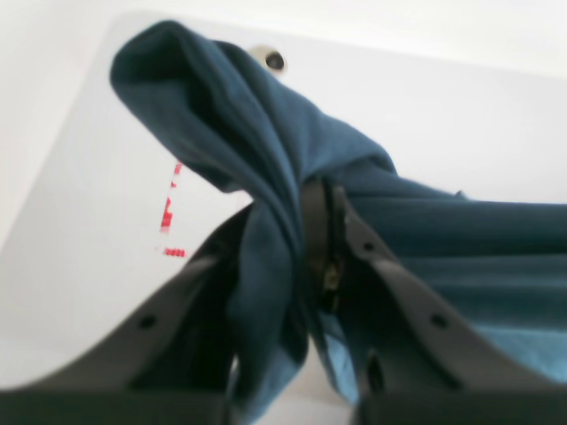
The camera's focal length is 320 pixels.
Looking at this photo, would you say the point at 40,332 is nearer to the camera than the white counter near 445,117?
Yes.
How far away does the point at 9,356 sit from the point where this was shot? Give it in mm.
280 millimetres.
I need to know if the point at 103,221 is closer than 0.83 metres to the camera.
Yes.
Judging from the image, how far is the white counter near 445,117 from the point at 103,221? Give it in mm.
462 millimetres.
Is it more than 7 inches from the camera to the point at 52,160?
Yes.
